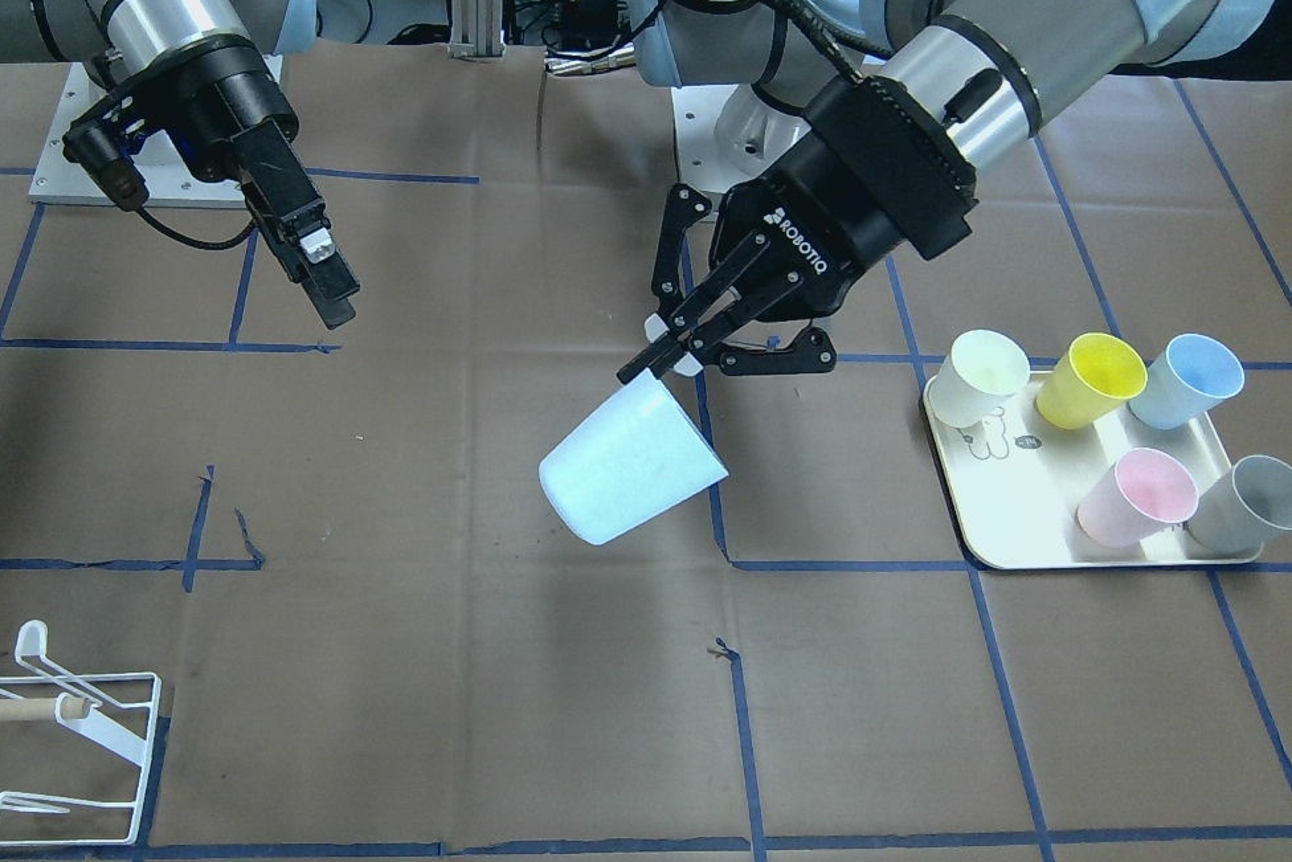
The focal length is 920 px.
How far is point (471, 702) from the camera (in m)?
0.79
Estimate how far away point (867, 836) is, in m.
0.75
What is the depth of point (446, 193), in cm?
108.1
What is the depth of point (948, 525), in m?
0.90
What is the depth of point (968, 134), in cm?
43.2
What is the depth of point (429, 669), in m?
0.80
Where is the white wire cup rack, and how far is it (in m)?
(44, 755), 0.750 m
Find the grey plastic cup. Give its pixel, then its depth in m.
(1239, 511), 0.848 m
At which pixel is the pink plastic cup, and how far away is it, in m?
(1145, 490), 0.878 m
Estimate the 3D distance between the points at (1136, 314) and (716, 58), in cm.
55.9
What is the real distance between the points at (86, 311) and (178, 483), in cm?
24.3
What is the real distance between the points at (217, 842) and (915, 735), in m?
0.58
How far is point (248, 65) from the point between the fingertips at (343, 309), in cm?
15.4
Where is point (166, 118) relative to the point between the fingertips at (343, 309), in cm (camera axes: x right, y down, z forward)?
-10.2, -11.3, -2.8
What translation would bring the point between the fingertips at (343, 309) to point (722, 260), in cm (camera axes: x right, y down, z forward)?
21.9, -1.0, -11.6
